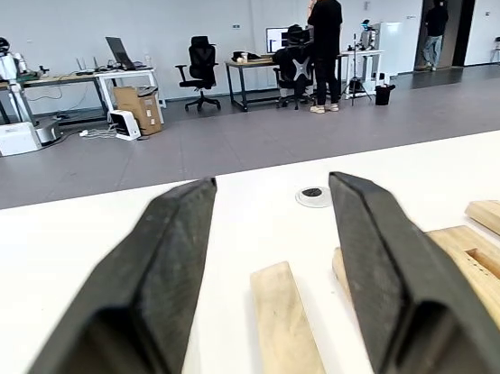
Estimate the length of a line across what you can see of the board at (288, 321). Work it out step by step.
Actual size ≈ 3.4 cm
Endpoints: (258, 331), (306, 316)
Apparent size = √((306 − 258)² + (331 − 316)²) = 50 px
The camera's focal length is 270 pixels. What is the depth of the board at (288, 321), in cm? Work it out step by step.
Distance from the camera = focal length × actual size / apparent size = 270 × 3.4 / 50 = 18.4 cm
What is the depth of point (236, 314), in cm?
22.7
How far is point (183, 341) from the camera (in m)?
0.069
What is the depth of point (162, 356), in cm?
6.1
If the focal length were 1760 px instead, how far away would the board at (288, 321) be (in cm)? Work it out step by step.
Distance from the camera = focal length × actual size / apparent size = 1760 × 3.4 / 50 = 119.7 cm
